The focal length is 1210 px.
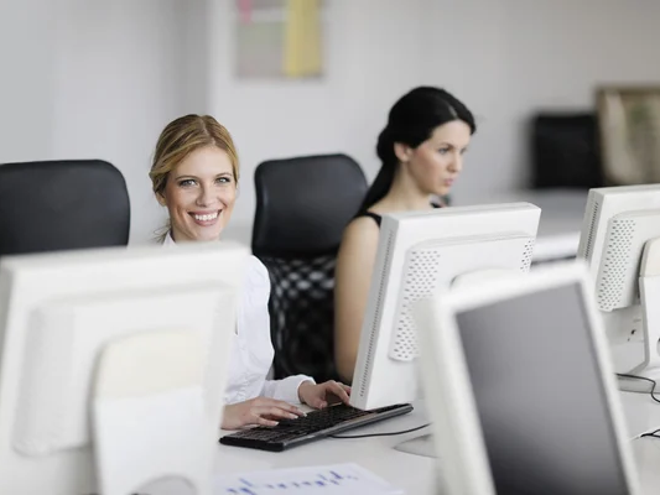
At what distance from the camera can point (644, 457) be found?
2.10 m

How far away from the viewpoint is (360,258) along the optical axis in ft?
10.0

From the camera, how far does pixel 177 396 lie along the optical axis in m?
1.56

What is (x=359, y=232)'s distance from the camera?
3070 millimetres

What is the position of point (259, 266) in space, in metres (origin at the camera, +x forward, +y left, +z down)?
(2.75, 0.16, 0.04)

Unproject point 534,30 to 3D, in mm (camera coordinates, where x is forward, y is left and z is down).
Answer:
(7721, -1302, -1385)

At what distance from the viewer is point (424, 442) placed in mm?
2143

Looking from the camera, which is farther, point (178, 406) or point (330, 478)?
point (330, 478)

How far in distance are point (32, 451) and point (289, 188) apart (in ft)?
6.06

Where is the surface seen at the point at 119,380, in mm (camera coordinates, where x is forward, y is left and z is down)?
(1497, 259, 164)

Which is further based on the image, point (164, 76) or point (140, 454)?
point (164, 76)

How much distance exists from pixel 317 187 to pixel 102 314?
190 cm

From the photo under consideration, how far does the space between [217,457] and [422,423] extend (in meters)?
0.45

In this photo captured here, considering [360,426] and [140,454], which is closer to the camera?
[140,454]

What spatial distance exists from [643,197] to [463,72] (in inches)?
194

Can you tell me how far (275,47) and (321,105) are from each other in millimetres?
452

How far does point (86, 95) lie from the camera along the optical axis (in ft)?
18.1

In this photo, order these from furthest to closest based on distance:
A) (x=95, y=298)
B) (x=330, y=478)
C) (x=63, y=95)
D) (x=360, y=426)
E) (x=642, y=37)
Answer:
(x=642, y=37) → (x=63, y=95) → (x=360, y=426) → (x=330, y=478) → (x=95, y=298)

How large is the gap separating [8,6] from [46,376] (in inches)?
130

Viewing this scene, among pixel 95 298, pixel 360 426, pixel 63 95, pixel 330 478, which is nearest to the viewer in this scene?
pixel 95 298

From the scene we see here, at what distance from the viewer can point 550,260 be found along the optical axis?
4.55 m

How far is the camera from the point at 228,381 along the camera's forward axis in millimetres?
2492

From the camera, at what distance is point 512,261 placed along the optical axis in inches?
83.3
